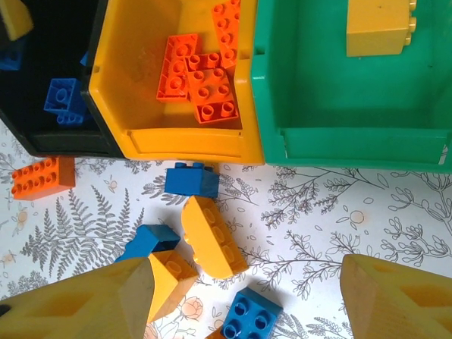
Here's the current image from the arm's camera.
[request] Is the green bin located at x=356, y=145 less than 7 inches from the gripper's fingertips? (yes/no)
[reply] yes
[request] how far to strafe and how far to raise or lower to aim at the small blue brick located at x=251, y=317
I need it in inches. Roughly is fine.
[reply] 0 inches to the right; 4 inches down
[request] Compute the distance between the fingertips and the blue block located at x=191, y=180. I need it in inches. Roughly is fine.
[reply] 5 inches
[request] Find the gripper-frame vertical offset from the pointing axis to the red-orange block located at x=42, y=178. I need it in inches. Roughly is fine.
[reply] 3 inches down
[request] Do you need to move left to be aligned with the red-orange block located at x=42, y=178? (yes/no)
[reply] yes
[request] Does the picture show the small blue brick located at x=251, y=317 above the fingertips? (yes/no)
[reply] no
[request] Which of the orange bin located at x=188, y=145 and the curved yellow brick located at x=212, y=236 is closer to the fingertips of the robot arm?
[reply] the curved yellow brick
